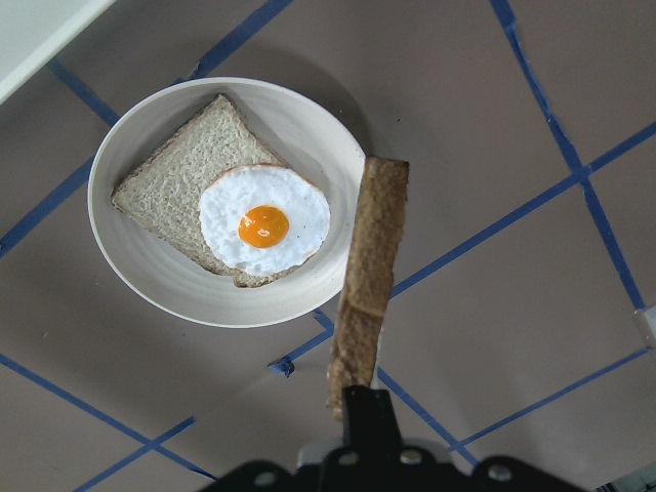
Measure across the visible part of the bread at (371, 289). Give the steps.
Actual size ≈ 1.7 cm
Edges: (343, 285), (390, 293)
Size in pixels = sqrt((390 - 343)^2 + (293 - 285)^2) = 48 px
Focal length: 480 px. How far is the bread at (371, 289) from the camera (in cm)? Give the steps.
Depth = focal length * actual size / size in pixels = 480 * 1.7 / 48 = 17.0 cm
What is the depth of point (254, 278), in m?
0.372
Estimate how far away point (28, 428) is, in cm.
46.4
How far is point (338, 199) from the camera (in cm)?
35.5
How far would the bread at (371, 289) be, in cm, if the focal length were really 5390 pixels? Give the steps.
Depth = focal length * actual size / size in pixels = 5390 * 1.7 / 48 = 190.9 cm
